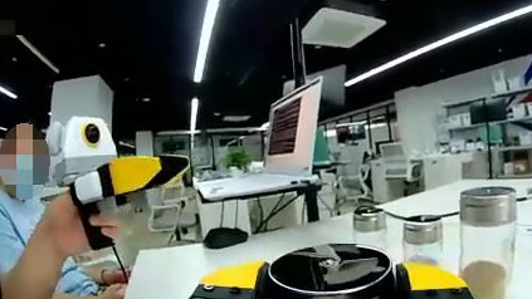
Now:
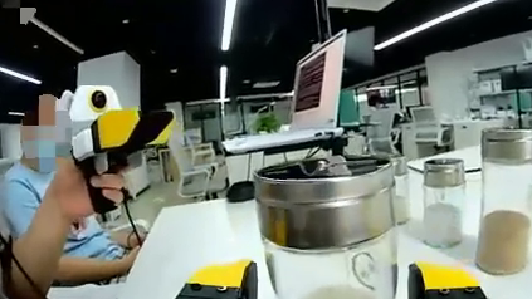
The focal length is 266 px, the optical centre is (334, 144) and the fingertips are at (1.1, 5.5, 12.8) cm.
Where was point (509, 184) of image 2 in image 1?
[487, 240]
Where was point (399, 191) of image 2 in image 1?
[378, 244]
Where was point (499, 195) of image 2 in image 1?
[477, 249]
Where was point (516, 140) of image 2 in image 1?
[493, 205]
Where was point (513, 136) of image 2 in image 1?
[490, 202]
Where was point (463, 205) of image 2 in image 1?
[441, 257]
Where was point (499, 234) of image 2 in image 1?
[478, 286]
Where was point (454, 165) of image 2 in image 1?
[433, 222]
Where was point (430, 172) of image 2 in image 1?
[410, 231]
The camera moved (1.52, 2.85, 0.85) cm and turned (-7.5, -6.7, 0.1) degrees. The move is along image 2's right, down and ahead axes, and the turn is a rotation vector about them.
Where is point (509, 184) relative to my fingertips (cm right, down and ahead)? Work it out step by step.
Same point in image 1: (487, 240)
Lens distortion: too large to triangulate
Estimated depth ≈ 17.3 cm
Right of the camera ≈ 13.7 cm
Down from the camera ≈ 3.1 cm
From the fingertips = (right, down, depth) − fingertips = (13.7, 3.1, 17.3) − (1.1, 5.5, 12.8) = (12.6, -2.4, 4.5) cm
Between the fingers? no
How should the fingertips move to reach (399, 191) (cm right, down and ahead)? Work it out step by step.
Same point in image 1: (378, 244)
Lens distortion: too large to triangulate
Estimated depth ≈ 32.7 cm
Right of the camera ≈ 8.3 cm
Down from the camera ≈ 6.0 cm
From the fingertips = (right, down, depth) − fingertips = (8.3, 6.0, 32.7) − (1.1, 5.5, 12.8) = (7.2, 0.5, 19.9) cm
Between the fingers? no
